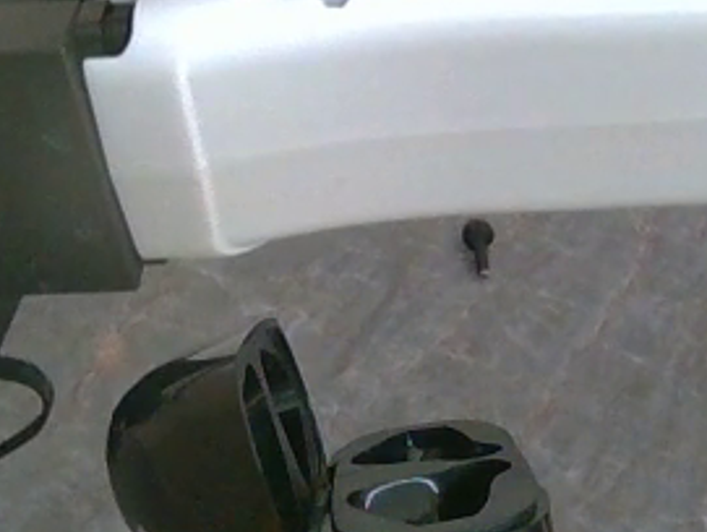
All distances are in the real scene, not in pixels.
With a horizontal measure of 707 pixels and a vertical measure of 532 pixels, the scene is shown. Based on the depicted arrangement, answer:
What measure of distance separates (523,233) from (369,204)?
1.109 ft

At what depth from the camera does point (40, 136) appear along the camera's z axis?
18.0 centimetres

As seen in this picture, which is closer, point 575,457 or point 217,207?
point 217,207

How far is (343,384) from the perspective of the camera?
1.447ft

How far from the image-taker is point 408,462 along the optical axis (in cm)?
10.5

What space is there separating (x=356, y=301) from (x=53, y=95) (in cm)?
31.0

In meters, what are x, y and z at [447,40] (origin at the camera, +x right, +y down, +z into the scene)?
(0.016, -0.039, 0.175)

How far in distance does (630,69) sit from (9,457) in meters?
0.30

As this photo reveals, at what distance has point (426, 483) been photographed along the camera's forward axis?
0.10 m

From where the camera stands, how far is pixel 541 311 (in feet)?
1.60

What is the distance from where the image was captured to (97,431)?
1.340ft

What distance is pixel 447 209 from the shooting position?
0.660ft

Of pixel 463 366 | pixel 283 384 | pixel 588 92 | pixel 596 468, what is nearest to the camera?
pixel 283 384

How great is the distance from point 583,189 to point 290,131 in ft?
0.19

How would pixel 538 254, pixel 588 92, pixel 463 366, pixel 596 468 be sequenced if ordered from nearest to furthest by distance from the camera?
1. pixel 588 92
2. pixel 596 468
3. pixel 463 366
4. pixel 538 254

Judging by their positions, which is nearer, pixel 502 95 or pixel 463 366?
pixel 502 95

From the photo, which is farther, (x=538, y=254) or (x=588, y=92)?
(x=538, y=254)

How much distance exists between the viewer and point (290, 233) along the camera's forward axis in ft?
0.66

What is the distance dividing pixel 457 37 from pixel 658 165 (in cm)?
4.8

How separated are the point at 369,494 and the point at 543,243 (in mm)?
438

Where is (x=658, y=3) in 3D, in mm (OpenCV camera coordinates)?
(53, -45, 173)

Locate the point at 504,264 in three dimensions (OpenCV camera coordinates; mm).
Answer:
(76, -1, 507)

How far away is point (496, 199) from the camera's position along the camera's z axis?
19.9 cm
